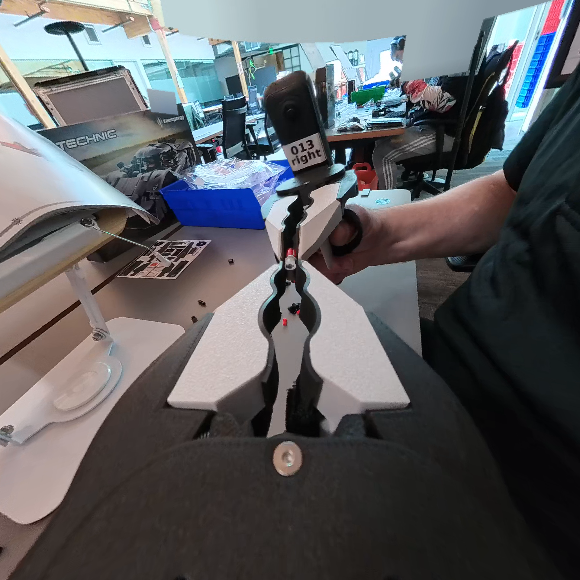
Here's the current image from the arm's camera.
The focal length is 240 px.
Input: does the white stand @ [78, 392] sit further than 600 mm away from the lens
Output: no
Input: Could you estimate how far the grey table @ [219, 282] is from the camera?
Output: approx. 444 mm
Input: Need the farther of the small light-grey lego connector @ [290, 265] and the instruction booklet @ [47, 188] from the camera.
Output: the instruction booklet
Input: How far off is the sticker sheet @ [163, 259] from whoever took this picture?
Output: approx. 530 mm
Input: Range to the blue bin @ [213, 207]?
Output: approx. 584 mm
